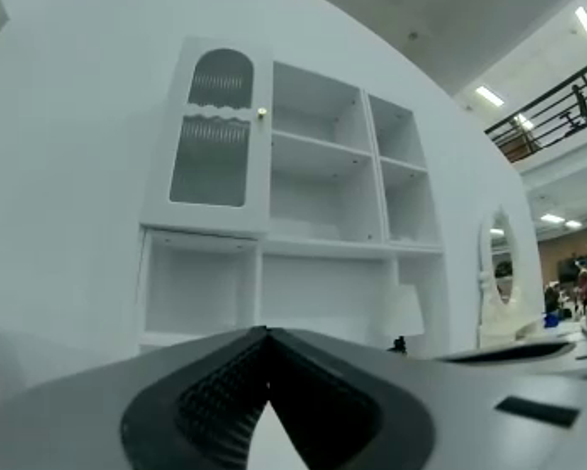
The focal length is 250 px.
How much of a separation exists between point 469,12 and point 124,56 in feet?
19.248

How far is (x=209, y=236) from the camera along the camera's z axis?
58.6 centimetres

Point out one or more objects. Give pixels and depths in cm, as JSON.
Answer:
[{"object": "cabinet door", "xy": [216, 129], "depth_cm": 62.5}]

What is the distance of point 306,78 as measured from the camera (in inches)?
33.62

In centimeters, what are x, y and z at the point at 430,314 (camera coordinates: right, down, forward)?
(51.9, 31.1, 92.8)

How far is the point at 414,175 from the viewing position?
0.976 metres

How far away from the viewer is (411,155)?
1023 mm

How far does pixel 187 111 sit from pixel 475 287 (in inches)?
65.96

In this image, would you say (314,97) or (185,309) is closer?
(185,309)

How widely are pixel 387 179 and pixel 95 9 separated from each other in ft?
5.436

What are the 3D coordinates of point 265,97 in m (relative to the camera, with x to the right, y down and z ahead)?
(-0.078, -0.406, 0.685)

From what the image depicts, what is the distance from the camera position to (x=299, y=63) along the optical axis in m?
1.167

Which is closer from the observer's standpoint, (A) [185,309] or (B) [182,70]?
(B) [182,70]

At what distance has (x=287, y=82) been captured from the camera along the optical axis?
0.868 meters

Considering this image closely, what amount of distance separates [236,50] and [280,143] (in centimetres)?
35.8

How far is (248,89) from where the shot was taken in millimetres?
680

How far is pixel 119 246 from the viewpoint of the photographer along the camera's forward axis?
0.708 m

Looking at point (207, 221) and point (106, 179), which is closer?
point (207, 221)
